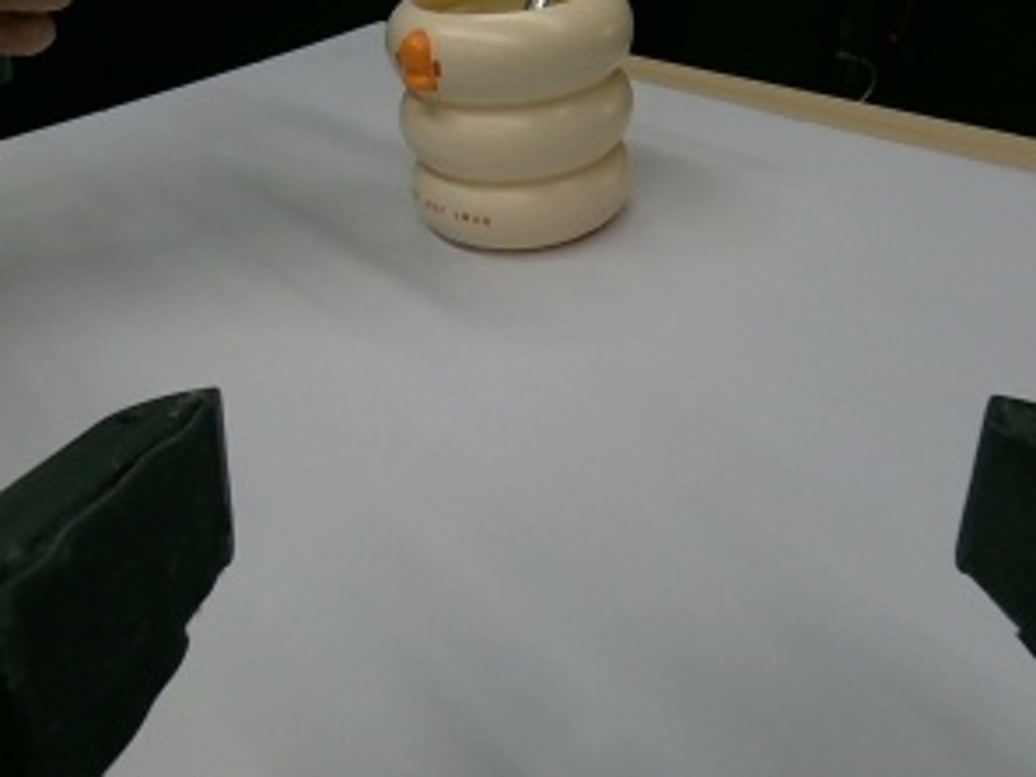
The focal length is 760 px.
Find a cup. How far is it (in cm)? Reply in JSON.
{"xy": [516, 103], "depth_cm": 29.3}
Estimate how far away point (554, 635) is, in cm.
18.8
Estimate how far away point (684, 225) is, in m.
0.345
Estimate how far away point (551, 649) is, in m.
0.185
